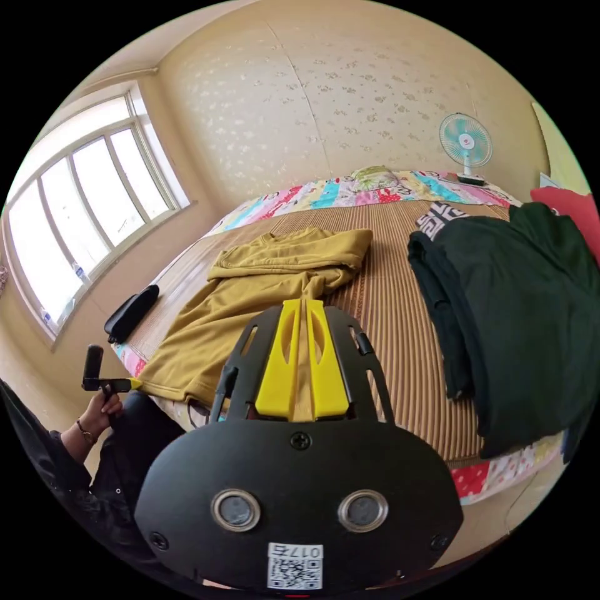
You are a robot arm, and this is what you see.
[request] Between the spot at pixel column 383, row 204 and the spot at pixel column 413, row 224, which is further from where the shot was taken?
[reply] spot at pixel column 383, row 204
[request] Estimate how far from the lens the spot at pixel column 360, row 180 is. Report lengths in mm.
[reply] 1140
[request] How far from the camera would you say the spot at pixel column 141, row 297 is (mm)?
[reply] 717
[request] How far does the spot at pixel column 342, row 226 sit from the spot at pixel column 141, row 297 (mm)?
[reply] 1079
